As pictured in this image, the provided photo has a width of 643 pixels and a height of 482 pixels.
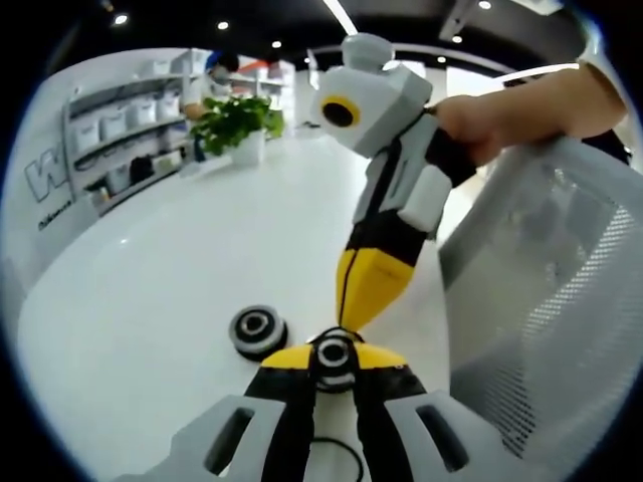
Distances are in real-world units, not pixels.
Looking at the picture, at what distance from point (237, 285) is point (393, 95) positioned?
8.25 inches

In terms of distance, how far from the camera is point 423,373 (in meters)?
0.118

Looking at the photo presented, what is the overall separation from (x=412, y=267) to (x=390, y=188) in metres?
0.047

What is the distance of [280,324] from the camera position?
141mm

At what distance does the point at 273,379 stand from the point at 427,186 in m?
0.111

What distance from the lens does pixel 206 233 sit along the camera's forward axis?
0.984 ft

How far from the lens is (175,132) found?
187.1 centimetres

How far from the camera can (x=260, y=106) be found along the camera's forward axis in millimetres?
603

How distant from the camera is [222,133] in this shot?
1.976ft

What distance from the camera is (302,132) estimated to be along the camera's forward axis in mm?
1739

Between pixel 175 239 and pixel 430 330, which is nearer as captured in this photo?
pixel 430 330

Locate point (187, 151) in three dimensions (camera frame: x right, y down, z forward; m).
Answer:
(-1.816, -1.229, 2.111)

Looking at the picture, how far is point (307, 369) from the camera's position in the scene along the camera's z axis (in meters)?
0.083

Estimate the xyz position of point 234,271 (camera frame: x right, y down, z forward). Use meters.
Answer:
(-0.104, 0.028, 0.220)

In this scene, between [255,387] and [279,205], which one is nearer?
[255,387]

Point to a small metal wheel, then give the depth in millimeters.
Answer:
[334, 357], 115 millimeters

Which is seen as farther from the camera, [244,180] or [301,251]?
[244,180]

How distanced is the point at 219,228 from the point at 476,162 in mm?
346
